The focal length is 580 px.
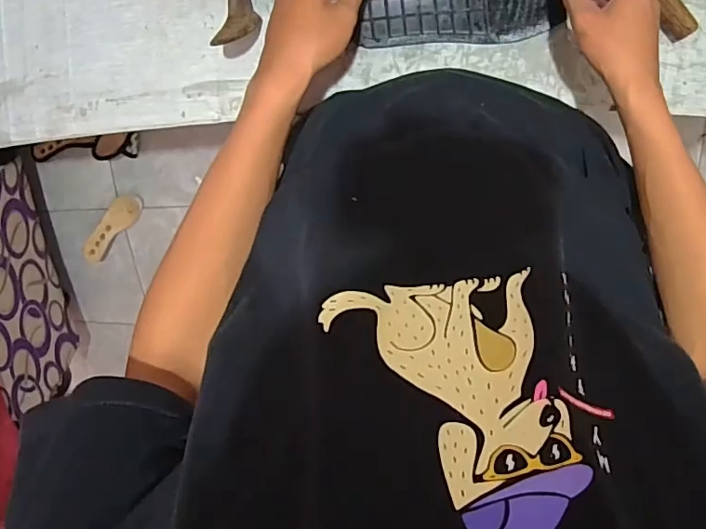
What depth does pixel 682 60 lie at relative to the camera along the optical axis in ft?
1.711

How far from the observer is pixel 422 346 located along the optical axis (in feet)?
0.841

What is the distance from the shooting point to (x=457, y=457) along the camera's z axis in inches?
8.17

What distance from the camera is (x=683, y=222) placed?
375mm

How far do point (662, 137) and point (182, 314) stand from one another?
1.247 feet

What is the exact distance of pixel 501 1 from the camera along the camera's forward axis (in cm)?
52.5

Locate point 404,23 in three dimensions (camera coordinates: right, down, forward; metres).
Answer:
(0.046, -0.243, 0.542)

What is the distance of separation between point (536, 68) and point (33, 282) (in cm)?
134.8

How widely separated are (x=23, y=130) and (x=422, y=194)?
1.905 ft

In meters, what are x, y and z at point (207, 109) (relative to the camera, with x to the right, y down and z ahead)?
(-0.166, -0.167, 0.608)

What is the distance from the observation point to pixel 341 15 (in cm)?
43.7

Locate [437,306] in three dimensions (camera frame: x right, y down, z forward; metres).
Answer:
(0.041, 0.021, 0.278)

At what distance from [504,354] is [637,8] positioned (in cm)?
33.6

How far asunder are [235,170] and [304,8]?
0.145 meters

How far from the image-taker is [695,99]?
0.542 meters

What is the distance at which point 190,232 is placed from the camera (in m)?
0.409

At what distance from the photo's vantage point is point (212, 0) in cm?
55.6
